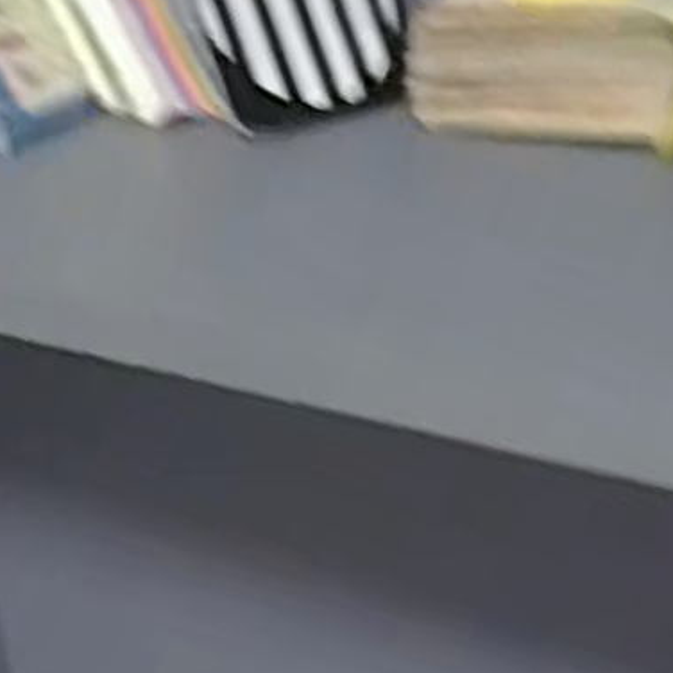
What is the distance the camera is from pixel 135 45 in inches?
17.58

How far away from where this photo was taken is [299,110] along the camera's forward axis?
0.446 metres

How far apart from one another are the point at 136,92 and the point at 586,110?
0.148m

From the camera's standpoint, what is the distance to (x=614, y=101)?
40.8 cm

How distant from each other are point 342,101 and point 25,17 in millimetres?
115

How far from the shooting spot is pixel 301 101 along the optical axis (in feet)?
1.454

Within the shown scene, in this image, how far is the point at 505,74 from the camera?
1.362ft

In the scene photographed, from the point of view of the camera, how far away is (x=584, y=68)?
0.408 metres

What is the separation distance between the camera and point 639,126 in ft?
1.334

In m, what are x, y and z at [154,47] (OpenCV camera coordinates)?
(-0.060, -0.096, 0.450)

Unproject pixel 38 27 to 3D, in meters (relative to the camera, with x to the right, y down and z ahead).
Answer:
(-0.104, -0.107, 0.471)

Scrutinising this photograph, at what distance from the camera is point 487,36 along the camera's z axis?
1.351 feet

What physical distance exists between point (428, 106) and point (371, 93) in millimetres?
35

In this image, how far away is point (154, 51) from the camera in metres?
0.449

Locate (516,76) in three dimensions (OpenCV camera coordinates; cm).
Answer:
(5.5, -8.0, 41.5)
